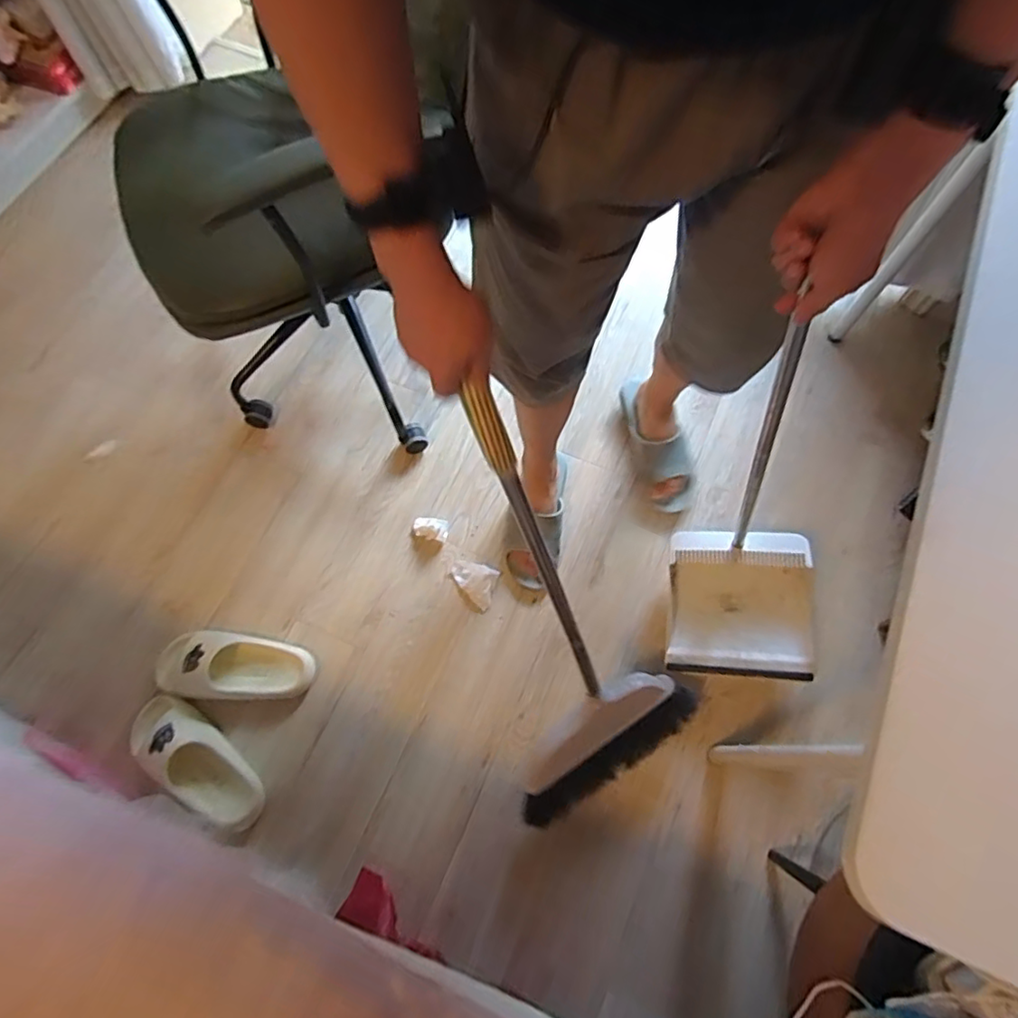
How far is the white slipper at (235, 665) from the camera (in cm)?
105.9
